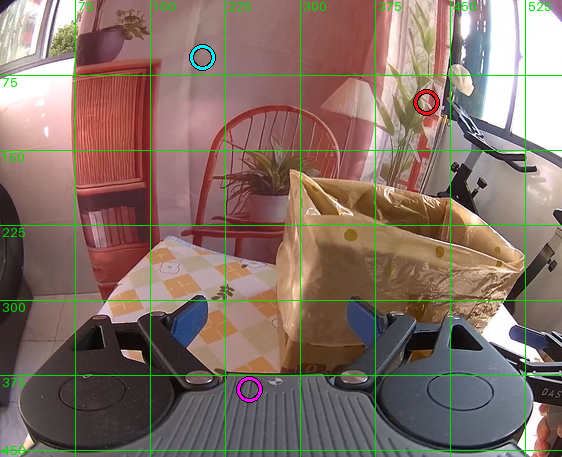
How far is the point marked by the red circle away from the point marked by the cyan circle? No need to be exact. About 81 centimeters.
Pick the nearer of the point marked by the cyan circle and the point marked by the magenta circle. The nearer one is the point marked by the magenta circle.
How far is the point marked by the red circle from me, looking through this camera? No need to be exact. 78 centimeters, roughly.
